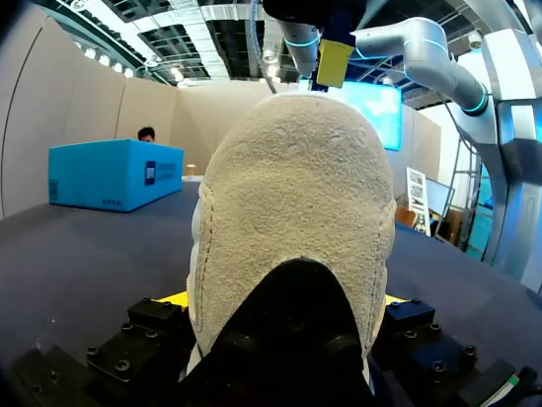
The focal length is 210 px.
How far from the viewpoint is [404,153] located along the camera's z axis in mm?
2101

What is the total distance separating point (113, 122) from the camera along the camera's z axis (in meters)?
1.727

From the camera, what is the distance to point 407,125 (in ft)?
6.727

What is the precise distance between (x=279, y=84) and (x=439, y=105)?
2.718 meters

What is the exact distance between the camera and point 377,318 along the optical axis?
0.057 m

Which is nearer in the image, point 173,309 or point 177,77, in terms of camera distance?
point 173,309

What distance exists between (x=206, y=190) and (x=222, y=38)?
16.225ft

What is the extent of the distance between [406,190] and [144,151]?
255.4cm

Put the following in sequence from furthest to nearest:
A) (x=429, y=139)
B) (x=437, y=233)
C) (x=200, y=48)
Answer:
(x=200, y=48) → (x=429, y=139) → (x=437, y=233)

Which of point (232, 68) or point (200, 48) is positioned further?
point (232, 68)

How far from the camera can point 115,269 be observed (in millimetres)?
155

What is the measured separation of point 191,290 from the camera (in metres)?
0.061

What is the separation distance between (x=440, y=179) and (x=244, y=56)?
187.38 inches

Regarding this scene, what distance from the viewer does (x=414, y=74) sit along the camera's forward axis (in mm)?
332

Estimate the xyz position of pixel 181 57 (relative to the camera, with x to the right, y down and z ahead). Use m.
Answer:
(-2.226, -3.534, 3.815)

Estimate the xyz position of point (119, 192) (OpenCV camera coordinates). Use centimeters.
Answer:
(-29.4, -2.4, 32.8)

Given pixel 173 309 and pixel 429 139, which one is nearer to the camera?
pixel 173 309

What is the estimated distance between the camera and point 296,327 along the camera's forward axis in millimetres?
50

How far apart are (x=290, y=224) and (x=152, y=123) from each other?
2.819m

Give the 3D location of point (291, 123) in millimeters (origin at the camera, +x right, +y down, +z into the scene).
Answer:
(6, -23, 57)

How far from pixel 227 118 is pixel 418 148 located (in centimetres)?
244.3

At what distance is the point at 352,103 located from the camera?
1746 millimetres

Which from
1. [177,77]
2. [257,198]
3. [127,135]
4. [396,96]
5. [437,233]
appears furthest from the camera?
[177,77]
